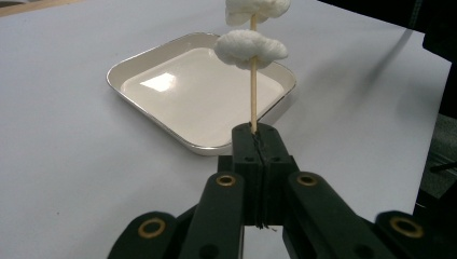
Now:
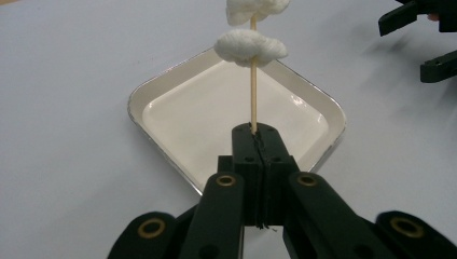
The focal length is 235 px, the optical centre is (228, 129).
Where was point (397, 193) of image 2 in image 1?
[345, 133]
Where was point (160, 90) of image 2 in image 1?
[135, 70]
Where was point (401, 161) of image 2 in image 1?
[348, 111]
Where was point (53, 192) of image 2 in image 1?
[38, 147]
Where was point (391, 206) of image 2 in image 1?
[341, 142]
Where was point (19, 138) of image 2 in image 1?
[6, 110]
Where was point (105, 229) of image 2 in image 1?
[86, 170]
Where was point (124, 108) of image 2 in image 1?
[103, 86]
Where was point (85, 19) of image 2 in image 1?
[68, 27]
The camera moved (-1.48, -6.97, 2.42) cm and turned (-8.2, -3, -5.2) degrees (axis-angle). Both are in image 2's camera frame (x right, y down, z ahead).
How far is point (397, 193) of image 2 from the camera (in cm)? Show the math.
Match in image 1: (345, 133)
Lens distortion: small
With the camera's turn undone = (345, 133) rotated by (8.2, 3, 5.2) degrees = (362, 110)
Parallax in y = 110 - 193 = -83 px
Pixels from centre = 110 - 129 = -19 px
Depth = (focal length × move down - pixels from centre × move ahead) / parallax = (235 × (-6.97) - (-19) × 2.42) / (-83) = (-1637.95 - (-45.98)) / (-83) = -1591.97 / (-83) = 19.2 cm
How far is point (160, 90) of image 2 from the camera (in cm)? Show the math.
Match in image 1: (135, 70)
Lens distortion: small
With the camera's turn undone = (135, 70) rotated by (8.2, 3, 5.2) degrees = (152, 26)
Parallax in y = 26 - 90 = -64 px
Pixels from centre = 26 - 129 = -103 px
Depth = (focal length × move down - pixels from centre × move ahead) / parallax = (235 × (-6.97) - (-103) × 2.42) / (-64) = (-1637.95 - (-249.26)) / (-64) = -1388.69 / (-64) = 21.7 cm
